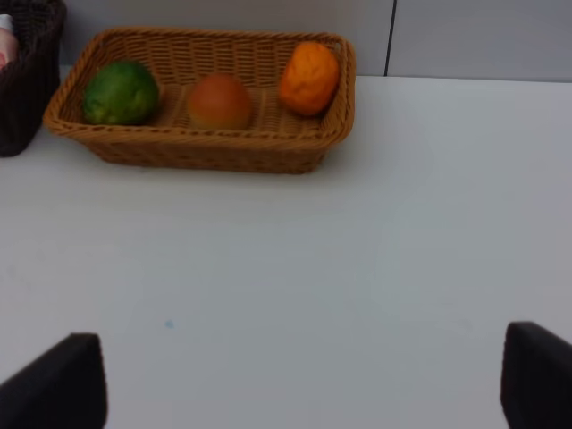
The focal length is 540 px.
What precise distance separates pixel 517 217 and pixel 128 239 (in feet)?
1.201

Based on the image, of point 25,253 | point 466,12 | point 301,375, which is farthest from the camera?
point 466,12

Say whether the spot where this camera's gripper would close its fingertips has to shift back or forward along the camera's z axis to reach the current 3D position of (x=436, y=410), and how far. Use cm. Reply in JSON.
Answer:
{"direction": "forward", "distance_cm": 26.3}

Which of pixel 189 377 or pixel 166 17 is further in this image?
pixel 166 17

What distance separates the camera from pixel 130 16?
0.652m

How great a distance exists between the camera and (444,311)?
0.440 meters

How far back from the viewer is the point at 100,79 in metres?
0.555

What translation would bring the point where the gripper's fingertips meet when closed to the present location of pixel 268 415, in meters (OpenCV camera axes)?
(-0.016, 0.108, 0.263)

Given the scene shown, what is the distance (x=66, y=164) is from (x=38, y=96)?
86 millimetres

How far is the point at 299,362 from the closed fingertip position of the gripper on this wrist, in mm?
302

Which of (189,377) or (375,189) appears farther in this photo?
(375,189)

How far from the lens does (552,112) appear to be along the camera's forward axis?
62.7 centimetres

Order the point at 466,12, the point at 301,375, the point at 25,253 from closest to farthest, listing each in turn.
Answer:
the point at 301,375, the point at 25,253, the point at 466,12

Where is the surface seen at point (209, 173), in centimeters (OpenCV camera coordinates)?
(-7.9, -4.7, 56.5)

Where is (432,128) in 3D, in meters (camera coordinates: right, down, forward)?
(0.166, -0.102, 0.612)

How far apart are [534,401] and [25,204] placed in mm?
533

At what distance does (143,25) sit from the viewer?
659 millimetres

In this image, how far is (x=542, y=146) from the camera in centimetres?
58.4

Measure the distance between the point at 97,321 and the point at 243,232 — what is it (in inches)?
5.83

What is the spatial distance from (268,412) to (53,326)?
19.0 centimetres

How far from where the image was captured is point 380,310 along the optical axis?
17.39 inches

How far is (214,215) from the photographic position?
52.1 centimetres

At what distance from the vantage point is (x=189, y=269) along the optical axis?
1.562ft

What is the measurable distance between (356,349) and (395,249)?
0.363 feet

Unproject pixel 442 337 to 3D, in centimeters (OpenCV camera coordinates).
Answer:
(12.3, 9.3, 42.4)

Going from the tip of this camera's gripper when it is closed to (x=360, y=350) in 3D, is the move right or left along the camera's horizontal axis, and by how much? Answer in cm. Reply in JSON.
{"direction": "right", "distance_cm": 5.4}

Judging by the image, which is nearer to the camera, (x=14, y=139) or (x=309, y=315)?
(x=309, y=315)
